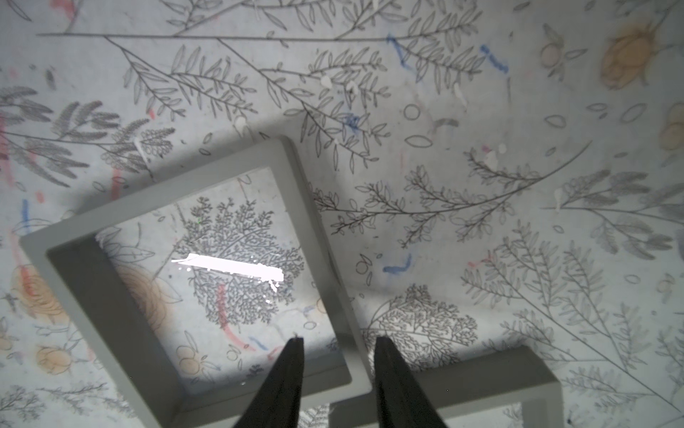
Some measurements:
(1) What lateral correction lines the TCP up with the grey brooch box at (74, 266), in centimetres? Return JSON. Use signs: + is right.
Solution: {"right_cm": -11.1}
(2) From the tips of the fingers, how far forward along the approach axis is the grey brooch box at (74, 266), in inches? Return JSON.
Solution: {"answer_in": 0.7}
